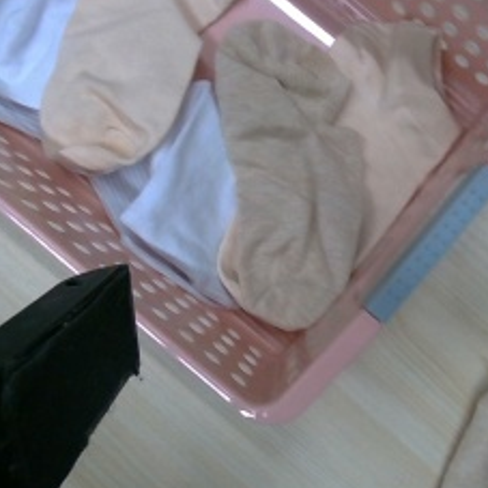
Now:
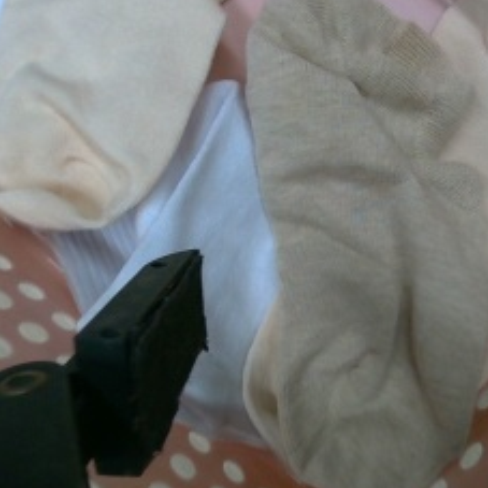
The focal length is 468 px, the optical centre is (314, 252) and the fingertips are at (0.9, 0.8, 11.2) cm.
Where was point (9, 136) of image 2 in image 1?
[71, 115]
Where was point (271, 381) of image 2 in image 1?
[234, 261]
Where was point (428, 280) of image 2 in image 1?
[324, 193]
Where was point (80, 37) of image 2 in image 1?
[114, 55]
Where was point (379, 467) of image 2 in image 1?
[299, 305]
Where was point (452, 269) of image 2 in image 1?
[338, 186]
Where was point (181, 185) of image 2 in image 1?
[178, 141]
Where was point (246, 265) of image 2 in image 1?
[217, 191]
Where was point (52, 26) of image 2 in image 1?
[96, 49]
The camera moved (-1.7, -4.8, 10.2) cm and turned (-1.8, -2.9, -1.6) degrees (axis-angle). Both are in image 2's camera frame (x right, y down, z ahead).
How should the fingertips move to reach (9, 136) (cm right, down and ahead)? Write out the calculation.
Same point in image 1: (71, 115)
Lens distortion: small
Corrected for the turn = (71, 115) rotated by (1.8, 2.9, 1.6) degrees = (102, 96)
Parallax in x = 102 - 9 = 93 px
Pixels from centre = 102 - 314 = -212 px
Depth = (focal length * move right - pixels from centre * move ahead) / parallax = (468 * (-1.7) - (-212) * 10.2) / 93 = (-795.6 - (-2162.4)) / 93 = 1366.8 / 93 = 14.7 cm
Right of the camera = (x - centre x) * depth / focal length = (9 - 314) * 14.7 / 468 = -9.6 cm
Down from the camera = (y - centre y) * depth / focal length = (136 - 252) * 14.7 / 468 = -3.6 cm
From the fingertips = (right, down, depth) - fingertips = (-9.6, -3.6, 14.7) - (0.9, 0.8, 11.2) = (-10.5, -4.4, 3.5) cm
Between the fingers? no
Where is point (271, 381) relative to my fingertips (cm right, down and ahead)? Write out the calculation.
Same point in image 1: (234, 261)
Lens distortion: small
Corrected for the turn = (234, 261) rotated by (1.8, 2.9, 1.6) degrees = (258, 244)
Parallax in y = 244 - 381 = -137 px
Pixels from centre = 244 - 252 = -8 px
Depth = (focal length * move down - pixels from centre * move ahead) / parallax = (468 * (-4.8) - (-8) * 10.2) / (-137) = (-2246.4 - (-81.6)) / (-137) = -2164.8 / (-137) = 15.8 cm
Right of the camera = (x - centre x) * depth / focal length = (271 - 314) * 15.8 / 468 = -1.5 cm
Down from the camera = (y - centre y) * depth / focal length = (381 - 252) * 15.8 / 468 = 4.4 cm
From the fingertips = (right, down, depth) - fingertips = (-1.5, 4.4, 15.8) - (0.9, 0.8, 11.2) = (-2.4, 3.6, 4.6) cm
Between the fingers? no
